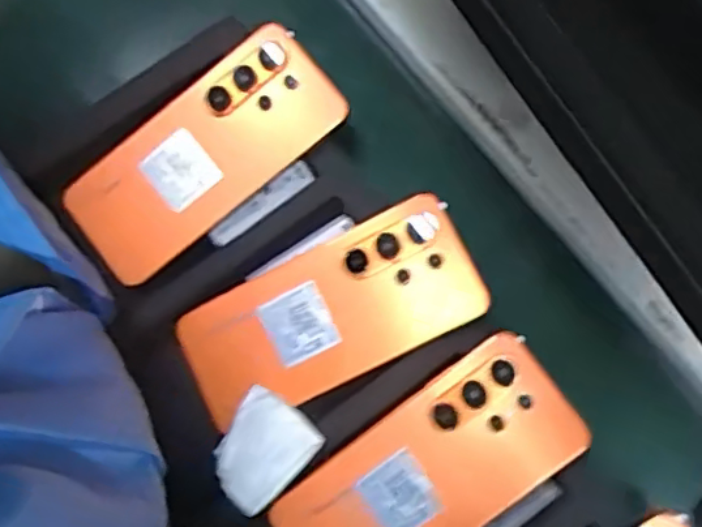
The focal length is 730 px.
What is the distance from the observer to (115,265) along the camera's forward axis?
0.43 m

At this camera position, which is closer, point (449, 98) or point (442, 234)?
point (442, 234)

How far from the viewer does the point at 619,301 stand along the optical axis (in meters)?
0.44

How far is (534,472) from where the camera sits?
39.6 cm

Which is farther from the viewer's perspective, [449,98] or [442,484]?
[449,98]

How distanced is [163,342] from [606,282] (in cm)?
26.7

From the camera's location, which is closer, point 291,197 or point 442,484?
point 442,484

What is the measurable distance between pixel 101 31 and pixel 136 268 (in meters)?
0.15

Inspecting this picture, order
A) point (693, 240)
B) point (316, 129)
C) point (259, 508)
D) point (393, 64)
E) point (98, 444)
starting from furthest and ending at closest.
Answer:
1. point (393, 64)
2. point (316, 129)
3. point (259, 508)
4. point (98, 444)
5. point (693, 240)

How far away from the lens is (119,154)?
0.43 m

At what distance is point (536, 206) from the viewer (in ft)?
1.50

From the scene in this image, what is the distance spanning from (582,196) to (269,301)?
0.640ft

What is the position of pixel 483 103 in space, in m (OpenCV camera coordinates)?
(0.082, -0.099, 0.455)

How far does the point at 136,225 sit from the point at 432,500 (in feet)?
0.76

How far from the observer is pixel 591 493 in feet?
1.32

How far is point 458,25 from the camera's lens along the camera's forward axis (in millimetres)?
451

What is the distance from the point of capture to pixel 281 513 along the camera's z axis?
0.41 meters

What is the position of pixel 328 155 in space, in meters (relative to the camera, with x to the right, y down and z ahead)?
(-0.014, -0.066, 0.449)

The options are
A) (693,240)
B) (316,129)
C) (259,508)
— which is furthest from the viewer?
(316,129)

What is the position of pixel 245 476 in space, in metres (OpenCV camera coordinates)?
(-0.057, 0.115, 0.394)

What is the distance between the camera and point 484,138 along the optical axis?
0.46 m

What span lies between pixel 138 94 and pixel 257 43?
0.271ft

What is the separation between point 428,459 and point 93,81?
306mm
